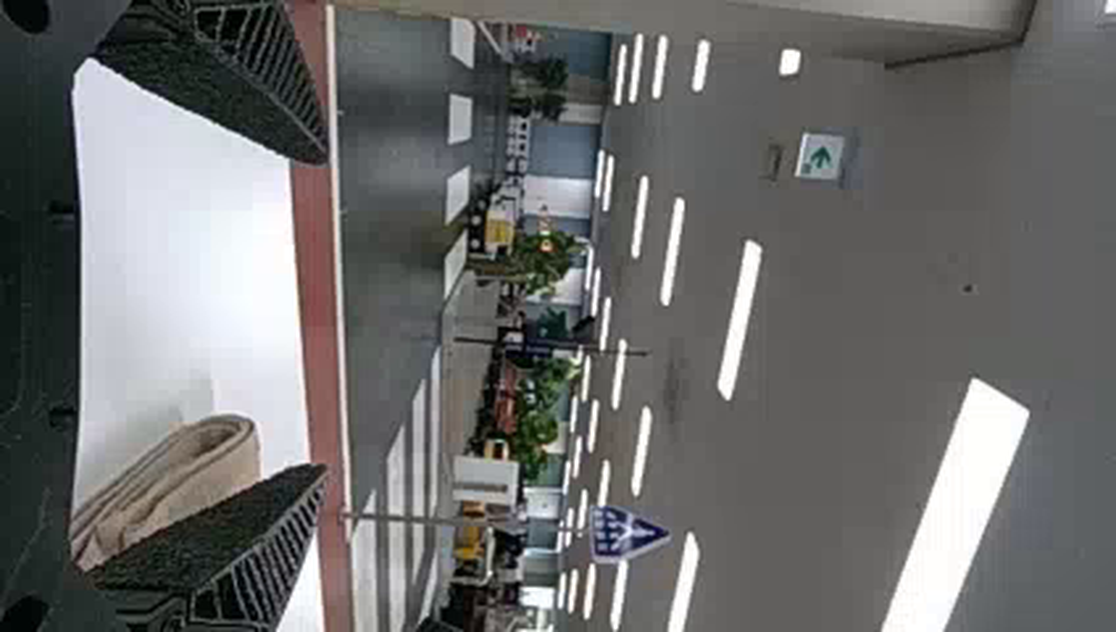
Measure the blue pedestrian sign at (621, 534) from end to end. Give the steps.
Actual size: about 49.5 cm
Edges: (590, 534), (667, 534)
Size in the image = 667 - 590 = 77 px
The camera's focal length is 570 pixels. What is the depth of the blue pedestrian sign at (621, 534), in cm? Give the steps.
Distance from the camera = focal length * actual size / size in the image = 570 * 49.5 / 77 = 366.4 cm
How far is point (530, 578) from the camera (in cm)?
1066.3
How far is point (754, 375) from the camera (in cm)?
420.6
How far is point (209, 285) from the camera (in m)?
0.456
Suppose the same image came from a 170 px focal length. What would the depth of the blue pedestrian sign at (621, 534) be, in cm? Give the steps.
Distance from the camera = focal length * actual size / size in the image = 170 * 49.5 / 77 = 109.3 cm
